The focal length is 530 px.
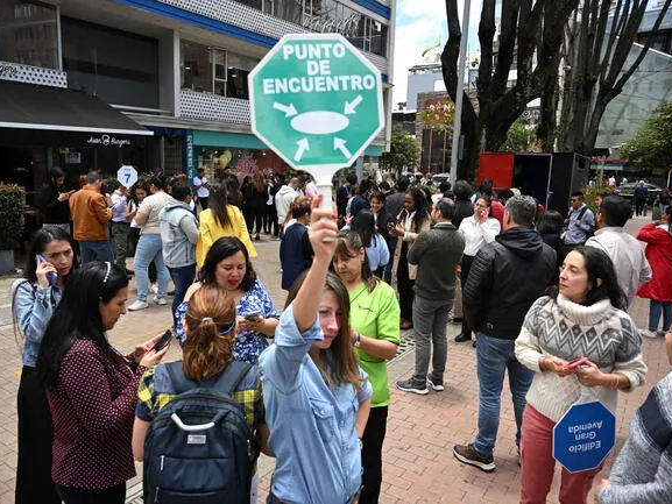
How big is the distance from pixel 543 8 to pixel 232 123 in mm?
13451

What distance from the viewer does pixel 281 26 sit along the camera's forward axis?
22.4 metres

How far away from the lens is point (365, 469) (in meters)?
2.92

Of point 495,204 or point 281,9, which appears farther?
point 281,9

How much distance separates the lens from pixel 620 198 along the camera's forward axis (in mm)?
4435

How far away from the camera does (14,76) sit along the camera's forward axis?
13.6m

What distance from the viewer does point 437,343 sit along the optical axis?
16.9ft

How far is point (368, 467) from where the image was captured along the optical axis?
9.59 feet

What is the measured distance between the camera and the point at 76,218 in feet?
24.7

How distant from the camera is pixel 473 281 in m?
3.74

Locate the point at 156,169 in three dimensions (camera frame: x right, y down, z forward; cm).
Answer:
(-596, -275, 1766)

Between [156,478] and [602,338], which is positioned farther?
[602,338]

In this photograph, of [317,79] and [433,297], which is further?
[433,297]

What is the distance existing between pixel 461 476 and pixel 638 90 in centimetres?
4666

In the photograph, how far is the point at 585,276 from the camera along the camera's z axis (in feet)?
8.81

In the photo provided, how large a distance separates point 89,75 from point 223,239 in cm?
1601

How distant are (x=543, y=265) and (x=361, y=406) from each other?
6.62 feet

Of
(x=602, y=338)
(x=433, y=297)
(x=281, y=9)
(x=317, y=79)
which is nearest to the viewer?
(x=317, y=79)

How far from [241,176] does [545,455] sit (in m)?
18.7

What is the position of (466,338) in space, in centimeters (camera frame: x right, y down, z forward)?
(168, 111, 672)

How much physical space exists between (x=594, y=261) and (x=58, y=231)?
3090mm

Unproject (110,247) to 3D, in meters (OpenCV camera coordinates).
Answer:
(-3.40, -0.07, 8.01)

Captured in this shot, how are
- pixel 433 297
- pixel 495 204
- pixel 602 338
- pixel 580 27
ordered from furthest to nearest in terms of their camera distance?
1. pixel 580 27
2. pixel 495 204
3. pixel 433 297
4. pixel 602 338
